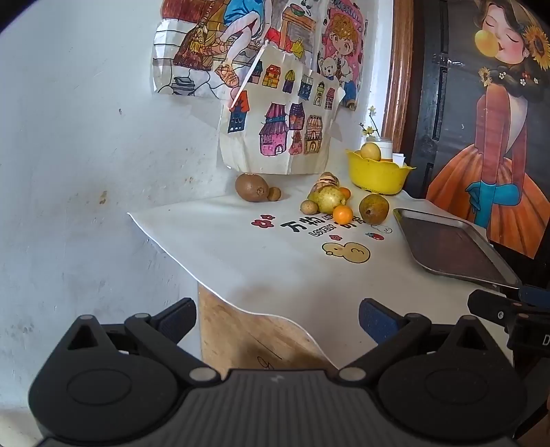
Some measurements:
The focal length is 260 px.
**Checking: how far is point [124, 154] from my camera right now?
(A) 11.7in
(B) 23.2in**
(A)

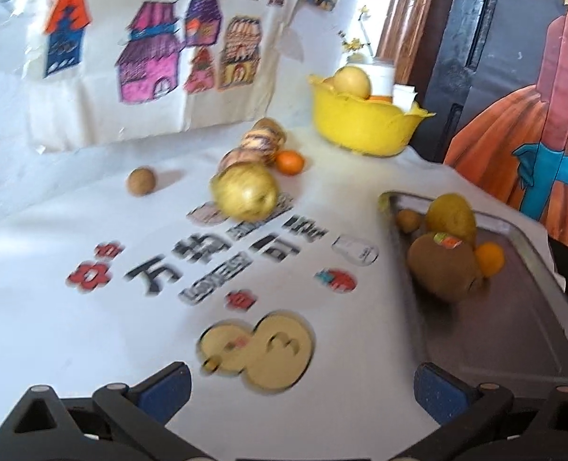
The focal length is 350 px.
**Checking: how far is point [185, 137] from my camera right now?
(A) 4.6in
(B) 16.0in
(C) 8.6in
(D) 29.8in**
(B)

